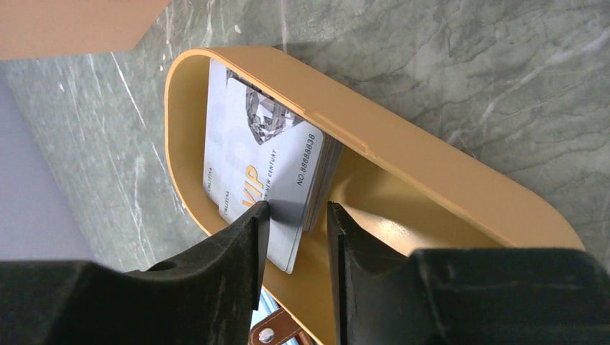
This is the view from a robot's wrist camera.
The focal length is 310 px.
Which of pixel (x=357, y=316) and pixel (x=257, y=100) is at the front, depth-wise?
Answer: pixel (x=357, y=316)
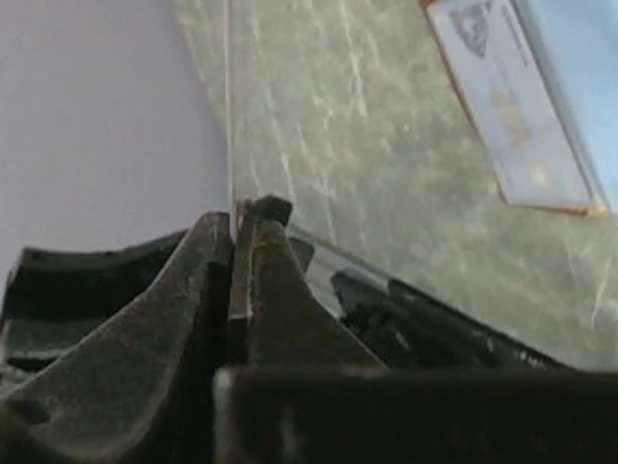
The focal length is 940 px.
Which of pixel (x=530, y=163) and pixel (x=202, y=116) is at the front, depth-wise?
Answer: pixel (x=530, y=163)
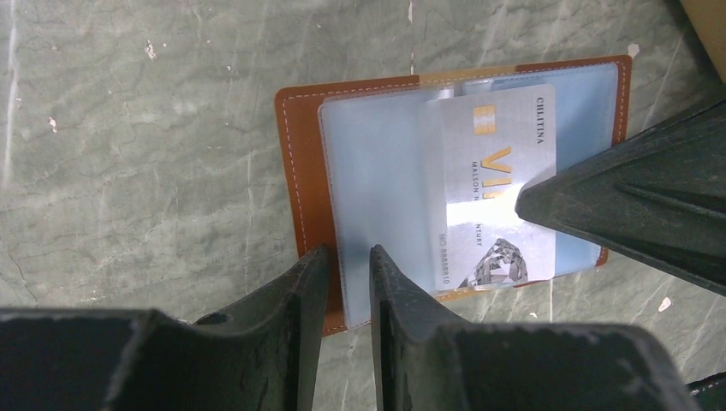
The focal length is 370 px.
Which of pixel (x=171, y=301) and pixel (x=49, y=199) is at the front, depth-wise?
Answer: pixel (x=49, y=199)
